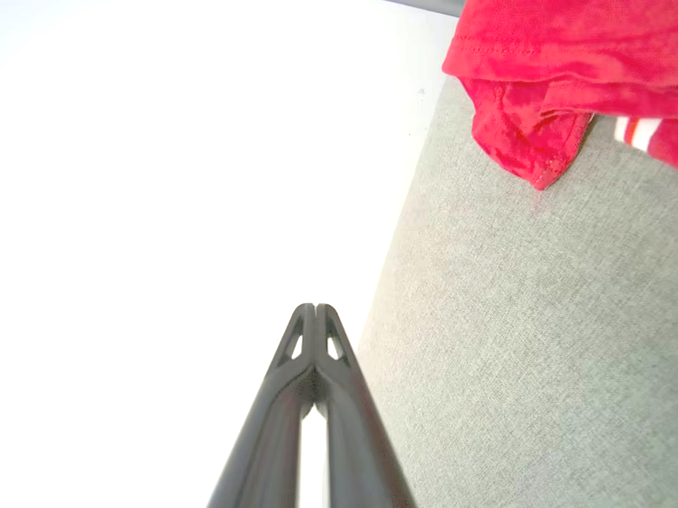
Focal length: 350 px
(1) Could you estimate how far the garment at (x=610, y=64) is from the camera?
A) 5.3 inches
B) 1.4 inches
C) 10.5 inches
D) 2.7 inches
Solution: A)
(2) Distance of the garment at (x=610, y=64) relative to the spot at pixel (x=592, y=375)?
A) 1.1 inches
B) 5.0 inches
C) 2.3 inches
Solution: B)
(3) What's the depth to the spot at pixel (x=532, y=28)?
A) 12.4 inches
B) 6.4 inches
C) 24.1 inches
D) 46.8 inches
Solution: B)
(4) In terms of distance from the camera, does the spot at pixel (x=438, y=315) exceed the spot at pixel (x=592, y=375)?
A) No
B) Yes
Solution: B)
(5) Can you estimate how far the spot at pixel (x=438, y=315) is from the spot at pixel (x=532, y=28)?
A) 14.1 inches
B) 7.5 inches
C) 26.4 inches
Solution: B)
